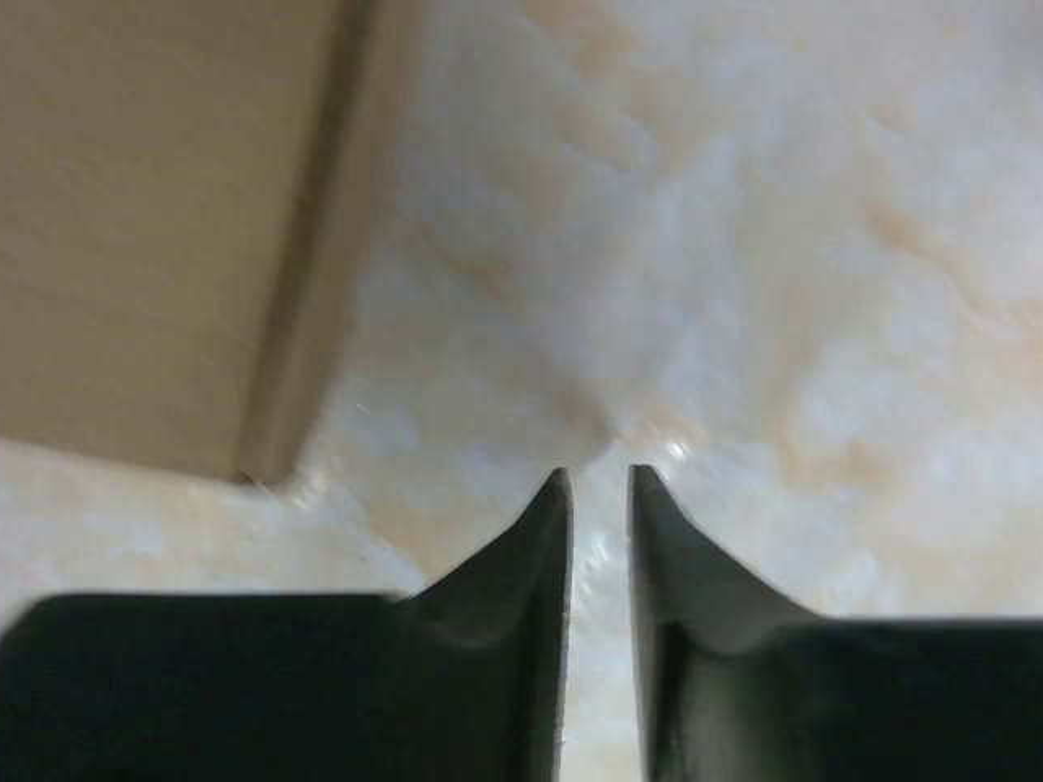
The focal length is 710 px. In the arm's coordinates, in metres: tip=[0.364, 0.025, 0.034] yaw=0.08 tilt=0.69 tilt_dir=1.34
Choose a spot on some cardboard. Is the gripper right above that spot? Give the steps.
Cardboard: at (142, 142)
Going straight down, the gripper lands at: (586, 460)
Gap right in the picture ~ -0.085 m
Gap up in the picture ~ 0.068 m
Picture right, in the arm's axes = (cos(yaw), sin(yaw)) = (cos(0.08), sin(0.08)) = (0.997, 0.080)
Picture up, in the arm's axes = (-sin(yaw), cos(yaw)) = (-0.080, 0.997)
Move = gap right * picture right + gap up * picture up = -0.085 * (0.997, 0.080) + 0.068 * (-0.080, 0.997) = (-0.090, 0.061) m
Target = tip + move = (0.364, 0.025) + (-0.090, 0.061) = (0.274, 0.086) m
Length of the move = sqrt((-0.090)**2 + 0.061**2) = 0.109 m
Lined up (within 0.02 m)? 0.109 >= 0.02, so no
